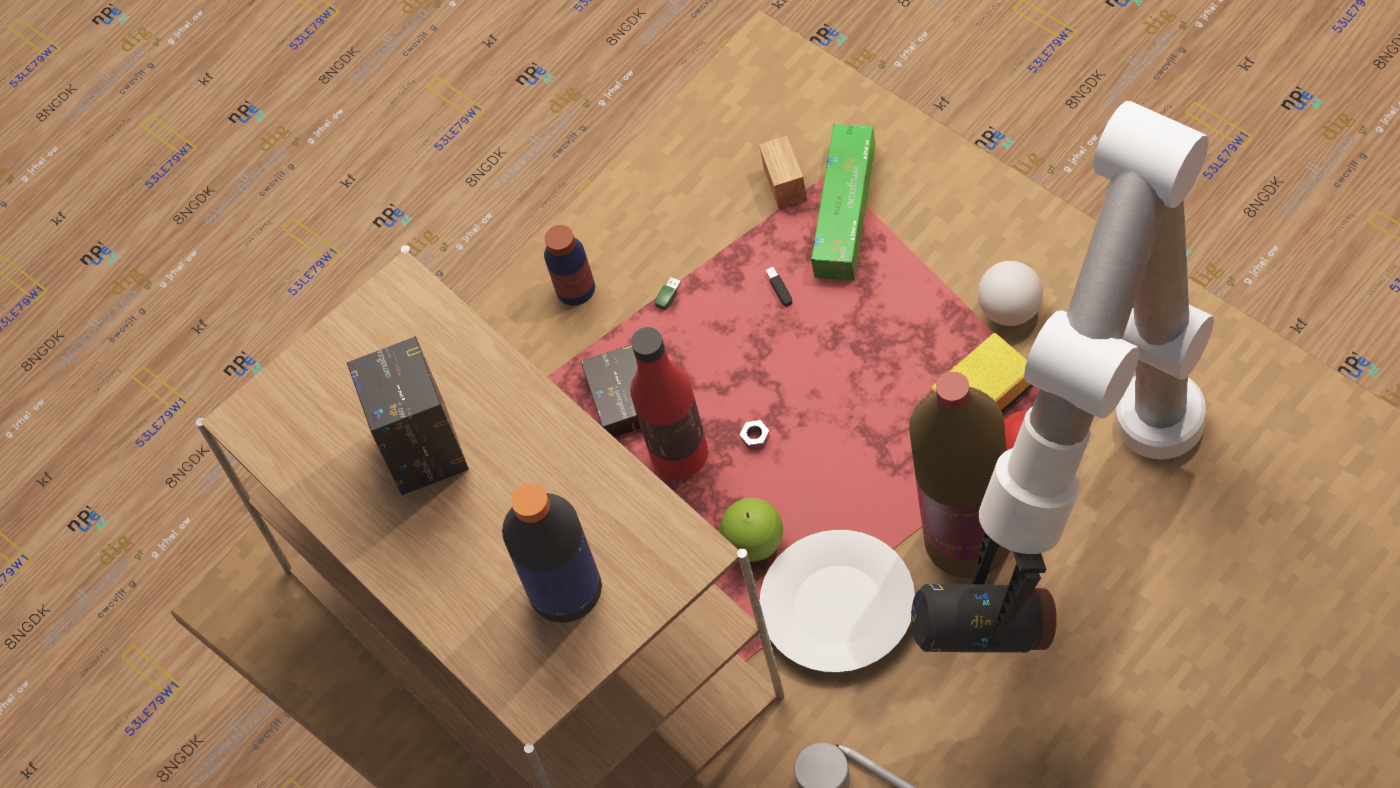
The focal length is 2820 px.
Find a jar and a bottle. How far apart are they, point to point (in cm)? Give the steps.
Jar: pixel (976, 617), depth: about 254.7 cm
Bottle: pixel (666, 409), depth: about 274.9 cm
Offset across the image: about 33.8 cm
Depth offset = 274.9 - 254.7 = 20.2 cm
Straight-line distance = sqrt(offset across the image^2 + depth offset^2) = sqrt(33.8^2 + 20.2^2) = 39.4 cm
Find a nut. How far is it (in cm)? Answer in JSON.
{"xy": [754, 428], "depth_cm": 288.1}
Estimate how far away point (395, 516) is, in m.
2.527
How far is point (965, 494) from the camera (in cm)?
262.0
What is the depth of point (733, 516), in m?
2.781
